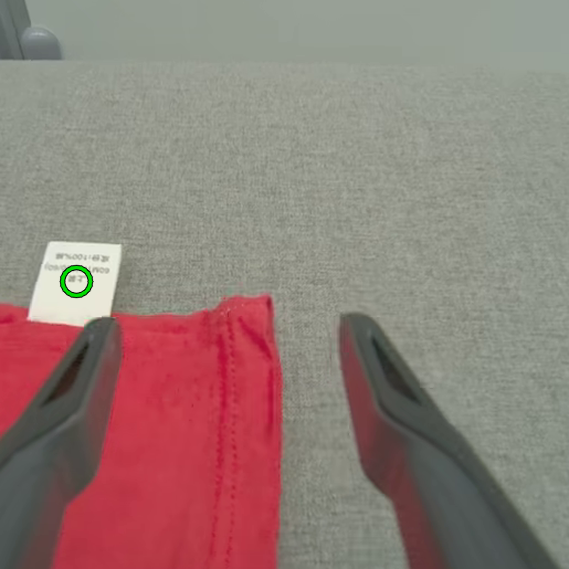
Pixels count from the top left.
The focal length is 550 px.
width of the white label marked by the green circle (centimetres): 2.7
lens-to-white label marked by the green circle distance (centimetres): 18.6
